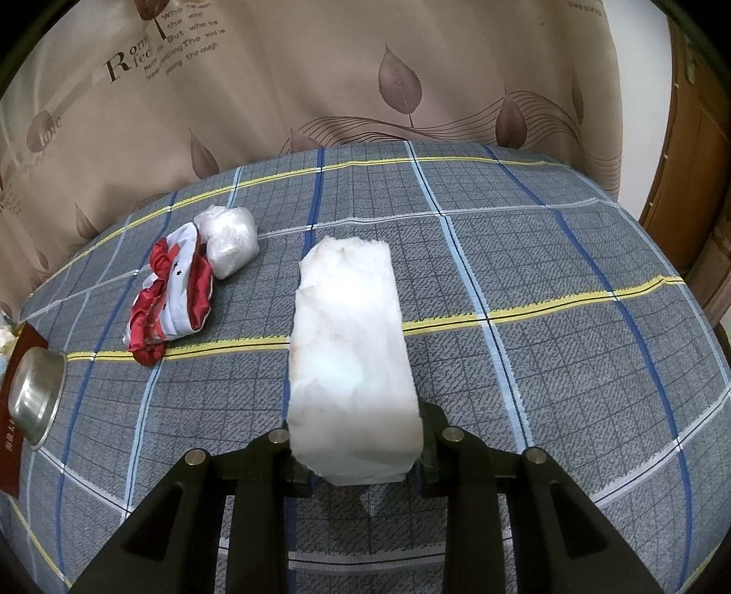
> is the camera less than 42 centimetres away from the spot at pixel (451, 227)
yep
> Range to the spot at pixel (462, 417)? No need to be exact. Don't use digits.
eleven centimetres
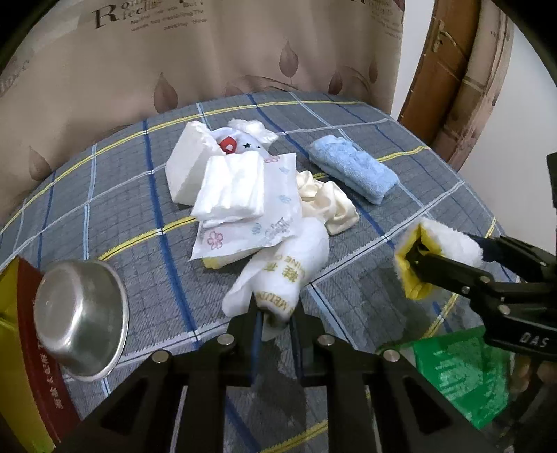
> is the camera less than 32 centimetres away from the spot at pixel (146, 205)
yep
> Range to the spot at pixel (315, 240)? No need to be exact. Don't use digits.
fourteen centimetres
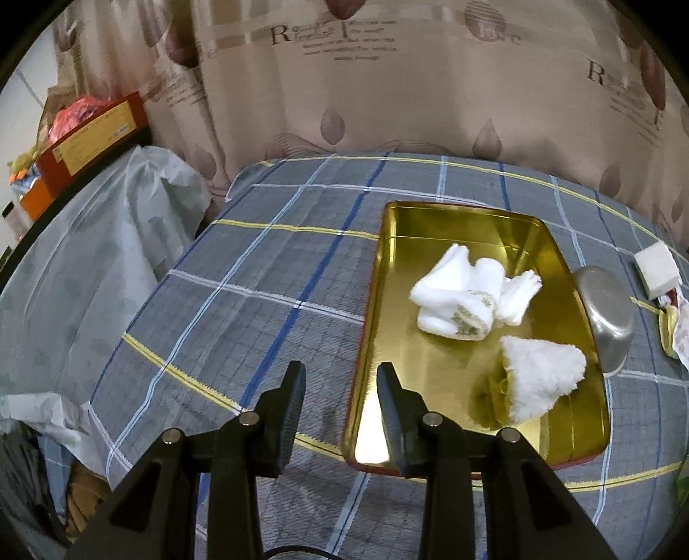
> is the camera less than 10 centimetres away from the spot at pixel (462, 378)
nope
> Range to the spot at pixel (311, 314)? No need to be exact. Don't use digits.
twenty-four centimetres
